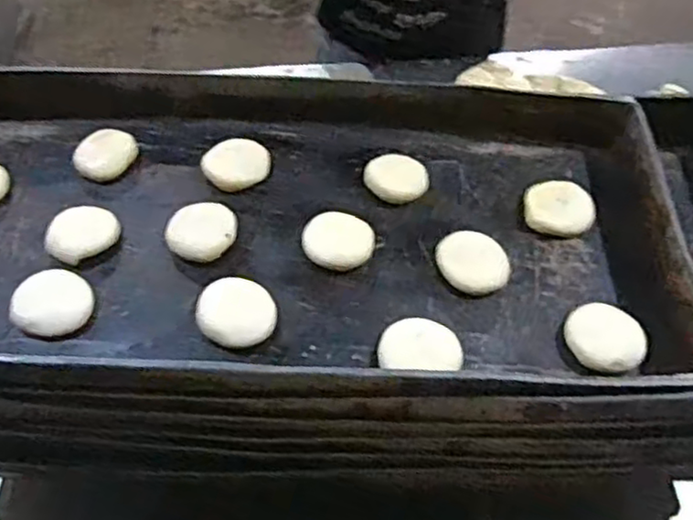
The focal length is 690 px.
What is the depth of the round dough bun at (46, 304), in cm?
63.6
